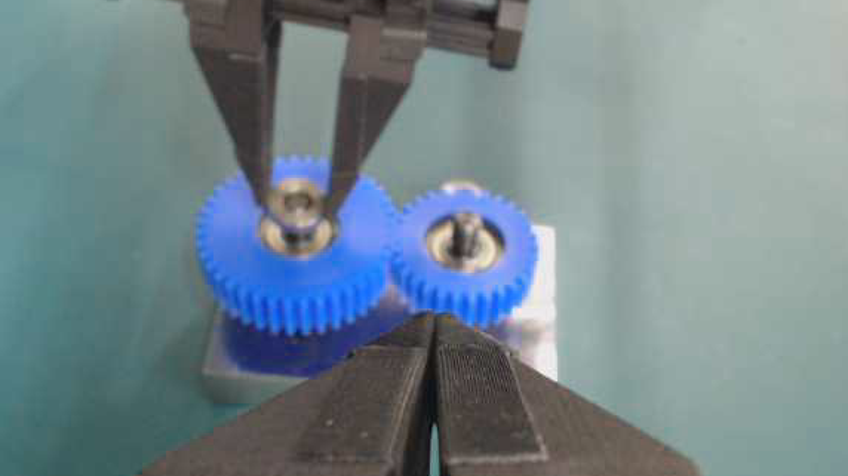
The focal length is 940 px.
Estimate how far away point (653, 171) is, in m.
0.525
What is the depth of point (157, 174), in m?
0.495
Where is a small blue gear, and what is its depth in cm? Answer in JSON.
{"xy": [282, 294], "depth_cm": 37.3}
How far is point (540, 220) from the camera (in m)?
0.496
